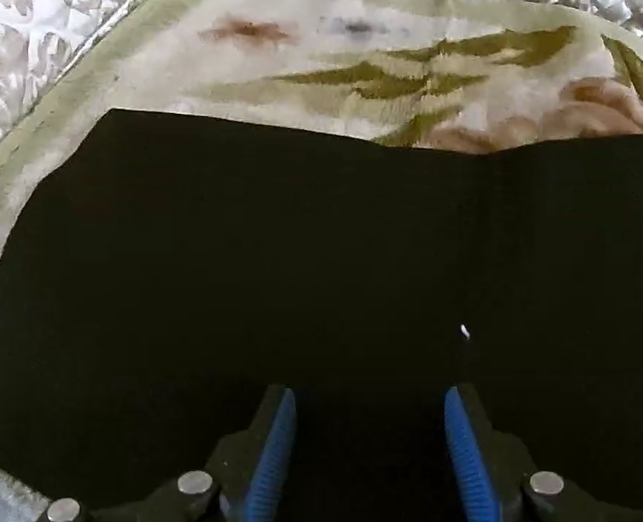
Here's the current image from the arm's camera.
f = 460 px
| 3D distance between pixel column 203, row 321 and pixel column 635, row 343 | 15 cm |
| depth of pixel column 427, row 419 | 12 cm |
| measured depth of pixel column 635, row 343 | 13 cm |
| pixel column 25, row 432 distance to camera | 12 cm |
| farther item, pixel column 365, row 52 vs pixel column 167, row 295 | Pixel column 365, row 52 |
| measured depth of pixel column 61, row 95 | 23 cm |
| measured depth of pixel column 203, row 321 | 14 cm |
